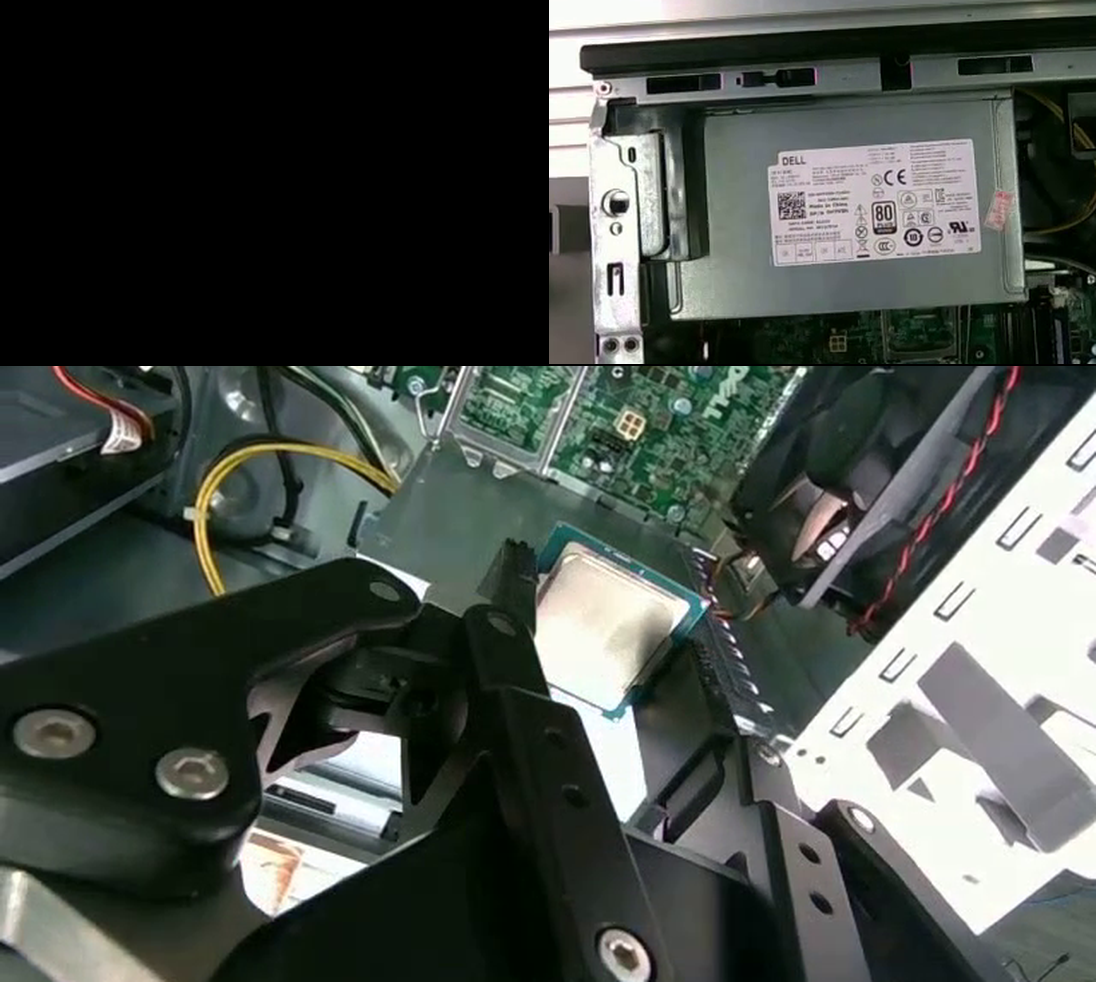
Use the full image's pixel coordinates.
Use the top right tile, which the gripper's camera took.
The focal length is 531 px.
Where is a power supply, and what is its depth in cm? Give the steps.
Pixel: (854, 206)
Edge pixels: (707, 212), (1013, 195)
Size in the image = √((1013 - 707)² + (212 - 195)²) = 306 px
Real size ≈ 11.5 cm
Depth = focal length · real size / size in the image = 531 · 11.5 / 306 = 20.0 cm
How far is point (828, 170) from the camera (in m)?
0.198
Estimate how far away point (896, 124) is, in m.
0.198
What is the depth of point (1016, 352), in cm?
33.3
